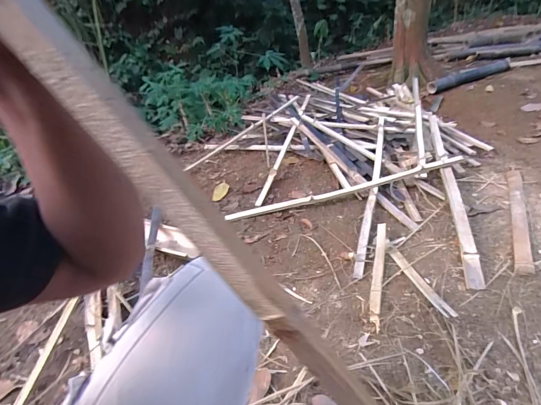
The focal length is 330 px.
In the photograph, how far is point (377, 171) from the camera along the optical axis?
1.255 metres

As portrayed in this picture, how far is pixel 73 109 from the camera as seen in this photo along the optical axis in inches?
7.00

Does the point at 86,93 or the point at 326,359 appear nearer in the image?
the point at 86,93

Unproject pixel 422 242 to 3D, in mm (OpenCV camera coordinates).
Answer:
(473, 122, 970)

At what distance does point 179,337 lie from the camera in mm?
376

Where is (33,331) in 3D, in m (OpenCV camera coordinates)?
(-0.630, 0.347, 0.938)

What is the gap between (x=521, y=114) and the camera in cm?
151.6

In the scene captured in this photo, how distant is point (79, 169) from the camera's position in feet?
0.807

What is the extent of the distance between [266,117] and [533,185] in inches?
48.56

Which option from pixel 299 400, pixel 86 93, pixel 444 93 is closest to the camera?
pixel 86 93

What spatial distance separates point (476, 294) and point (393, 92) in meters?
1.347

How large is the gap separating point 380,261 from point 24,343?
974mm

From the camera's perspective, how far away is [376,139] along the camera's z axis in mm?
1438

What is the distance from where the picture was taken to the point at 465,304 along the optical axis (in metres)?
0.773

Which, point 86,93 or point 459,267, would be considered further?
point 459,267

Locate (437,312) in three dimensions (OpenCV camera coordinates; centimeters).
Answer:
(40.6, 26.6, 75.9)

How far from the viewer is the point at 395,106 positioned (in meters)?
1.711

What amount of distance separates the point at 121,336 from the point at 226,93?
196.2 cm

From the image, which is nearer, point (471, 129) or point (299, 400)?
point (299, 400)

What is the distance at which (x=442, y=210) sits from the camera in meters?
1.057

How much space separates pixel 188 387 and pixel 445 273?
2.471 ft

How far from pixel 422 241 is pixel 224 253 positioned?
914 millimetres

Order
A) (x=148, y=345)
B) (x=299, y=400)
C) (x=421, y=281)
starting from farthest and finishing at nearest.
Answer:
(x=421, y=281) → (x=299, y=400) → (x=148, y=345)
